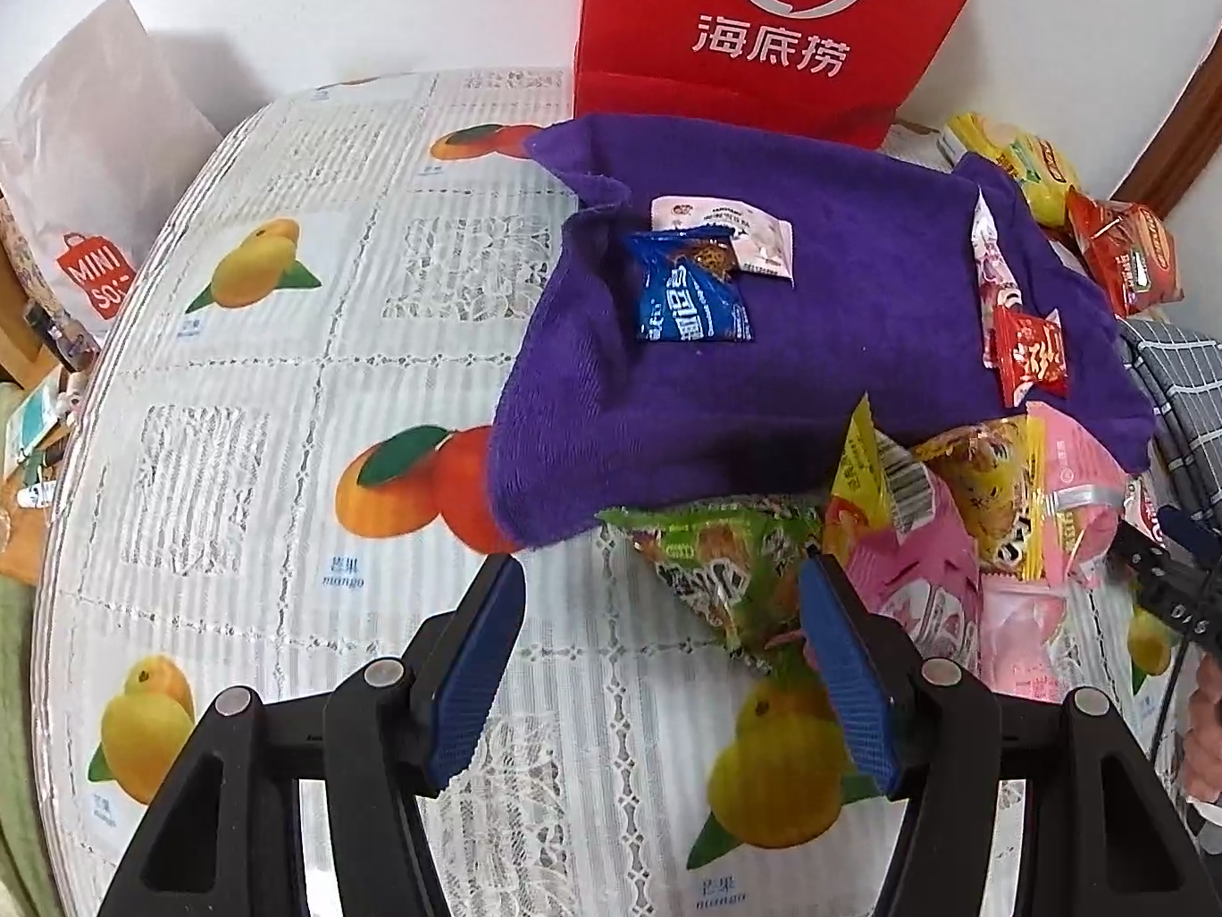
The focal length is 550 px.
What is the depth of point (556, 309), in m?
0.19
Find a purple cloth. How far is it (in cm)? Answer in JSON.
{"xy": [604, 418], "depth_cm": 17.6}
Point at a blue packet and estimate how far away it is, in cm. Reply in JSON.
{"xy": [688, 293], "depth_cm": 23.1}
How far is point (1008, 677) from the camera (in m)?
0.17
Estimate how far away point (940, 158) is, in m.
0.41
